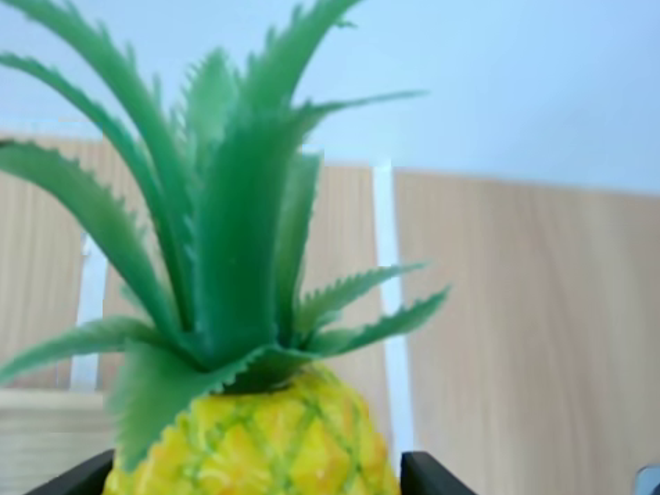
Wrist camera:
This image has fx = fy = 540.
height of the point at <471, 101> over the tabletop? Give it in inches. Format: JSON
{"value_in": 2.6}

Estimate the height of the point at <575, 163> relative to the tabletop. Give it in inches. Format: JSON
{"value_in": 0.9}

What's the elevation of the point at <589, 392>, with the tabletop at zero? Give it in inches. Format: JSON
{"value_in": 0.0}

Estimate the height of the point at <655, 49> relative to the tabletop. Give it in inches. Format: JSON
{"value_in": 4.5}

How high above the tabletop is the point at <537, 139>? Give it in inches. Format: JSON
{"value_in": 1.6}

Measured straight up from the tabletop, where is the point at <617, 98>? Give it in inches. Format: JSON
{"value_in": 3.2}

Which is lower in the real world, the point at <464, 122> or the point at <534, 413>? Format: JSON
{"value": "point at <534, 413>"}

